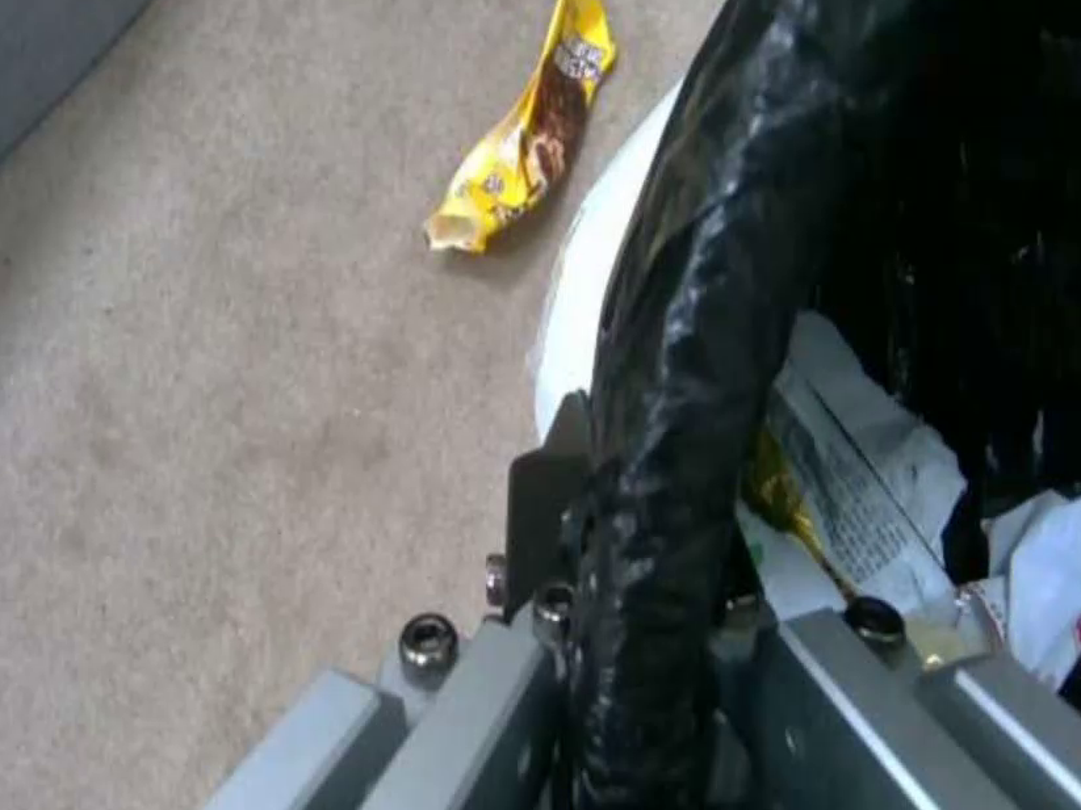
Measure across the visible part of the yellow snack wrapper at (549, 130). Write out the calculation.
True size ≈ 5.5 cm
Endpoints: (510, 108), (580, 147)
Apparent size = √((580 - 510)² + (147 - 108)²) = 80 px
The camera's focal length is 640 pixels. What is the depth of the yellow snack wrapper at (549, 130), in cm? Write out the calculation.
Distance from the camera = focal length × true size / apparent size = 640 × 5.5 / 80 = 44.0 cm
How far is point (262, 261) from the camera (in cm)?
47.7
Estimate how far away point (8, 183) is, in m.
0.519
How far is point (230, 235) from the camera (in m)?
0.486
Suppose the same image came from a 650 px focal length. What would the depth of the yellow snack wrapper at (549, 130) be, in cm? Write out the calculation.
Distance from the camera = focal length × true size / apparent size = 650 × 5.5 / 80 = 44.7 cm
